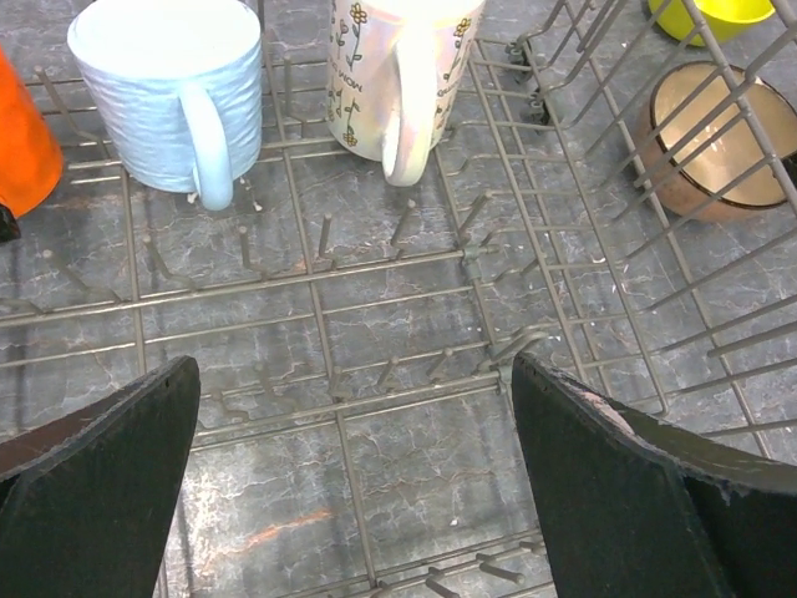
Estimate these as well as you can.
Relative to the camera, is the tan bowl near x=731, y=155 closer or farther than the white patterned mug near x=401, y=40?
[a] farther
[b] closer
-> [a]
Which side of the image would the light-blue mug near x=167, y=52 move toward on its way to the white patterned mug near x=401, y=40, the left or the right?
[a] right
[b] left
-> [a]
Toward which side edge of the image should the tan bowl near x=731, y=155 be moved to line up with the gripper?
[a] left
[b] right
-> [a]
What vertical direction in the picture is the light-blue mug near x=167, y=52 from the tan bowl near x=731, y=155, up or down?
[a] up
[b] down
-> [a]
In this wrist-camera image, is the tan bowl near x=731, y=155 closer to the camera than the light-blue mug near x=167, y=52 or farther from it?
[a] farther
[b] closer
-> [a]
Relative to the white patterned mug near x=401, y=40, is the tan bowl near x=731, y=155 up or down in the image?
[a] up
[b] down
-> [b]
